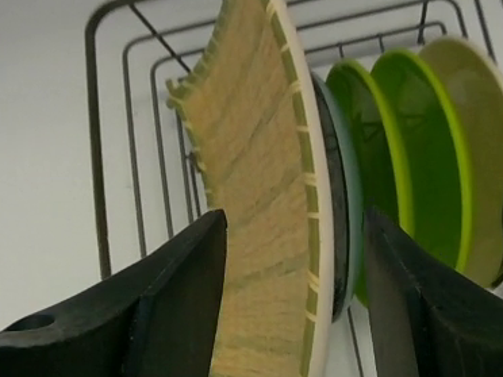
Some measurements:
Horizontally in the frame, is the hand to the right or left of the square yellow plate at (262, 161)?
A. left
B. right
B
Tell me: right or left, which direction moves the gripper away from the cream plate at (488, 141)?
A. left
B. right
A
